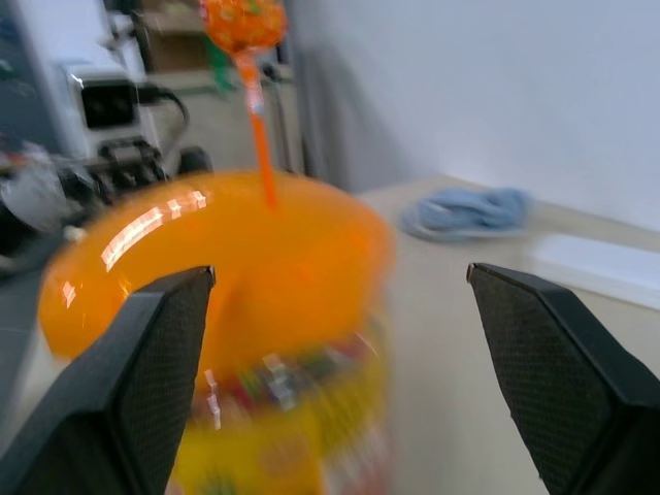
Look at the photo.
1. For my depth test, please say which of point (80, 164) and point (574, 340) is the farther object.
Point (80, 164)
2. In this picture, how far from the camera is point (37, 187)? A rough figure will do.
About 35 cm
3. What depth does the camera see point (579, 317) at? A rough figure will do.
About 7 cm
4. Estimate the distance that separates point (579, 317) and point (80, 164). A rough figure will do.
About 36 cm
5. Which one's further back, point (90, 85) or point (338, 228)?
Point (90, 85)
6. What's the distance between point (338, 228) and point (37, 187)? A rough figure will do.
About 34 cm
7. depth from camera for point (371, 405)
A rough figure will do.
About 15 cm
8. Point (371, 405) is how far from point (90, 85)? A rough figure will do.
About 30 cm
